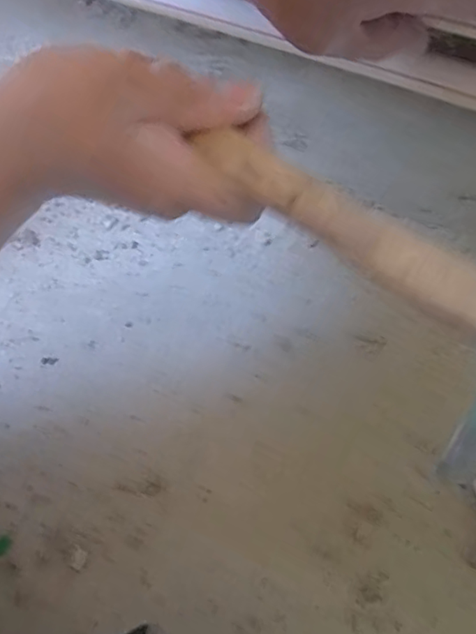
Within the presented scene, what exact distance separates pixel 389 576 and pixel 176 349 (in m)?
0.216

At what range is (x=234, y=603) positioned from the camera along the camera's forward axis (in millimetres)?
328

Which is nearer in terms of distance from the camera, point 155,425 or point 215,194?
point 215,194

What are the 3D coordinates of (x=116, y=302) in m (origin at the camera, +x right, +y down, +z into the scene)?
(-0.098, -0.011, 0.448)

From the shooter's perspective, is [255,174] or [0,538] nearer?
[255,174]

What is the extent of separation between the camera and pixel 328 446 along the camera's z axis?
38.0cm

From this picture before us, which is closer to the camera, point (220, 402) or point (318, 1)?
point (318, 1)

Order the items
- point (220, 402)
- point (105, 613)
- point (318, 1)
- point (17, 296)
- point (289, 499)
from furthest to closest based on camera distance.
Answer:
point (17, 296)
point (220, 402)
point (289, 499)
point (105, 613)
point (318, 1)

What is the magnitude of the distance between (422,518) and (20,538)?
0.260m

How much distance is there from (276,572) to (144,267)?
25.8 cm

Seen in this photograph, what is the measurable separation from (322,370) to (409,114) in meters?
0.180

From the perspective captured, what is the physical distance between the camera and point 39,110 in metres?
0.260

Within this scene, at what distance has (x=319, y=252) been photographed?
0.447 metres

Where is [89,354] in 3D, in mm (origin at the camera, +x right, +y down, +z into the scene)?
(-114, 30, 426)

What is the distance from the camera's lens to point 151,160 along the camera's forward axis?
0.258 meters

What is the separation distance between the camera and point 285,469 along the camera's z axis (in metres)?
0.372

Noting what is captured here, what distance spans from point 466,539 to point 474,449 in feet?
0.713

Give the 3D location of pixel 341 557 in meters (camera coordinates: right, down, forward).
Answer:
(0.065, 0.151, 0.337)

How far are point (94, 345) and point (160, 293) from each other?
0.220ft

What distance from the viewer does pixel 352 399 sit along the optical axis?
39.5 cm

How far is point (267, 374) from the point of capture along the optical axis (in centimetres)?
40.9

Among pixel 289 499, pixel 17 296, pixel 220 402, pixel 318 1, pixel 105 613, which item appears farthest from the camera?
pixel 17 296

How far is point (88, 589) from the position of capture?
1.091 feet
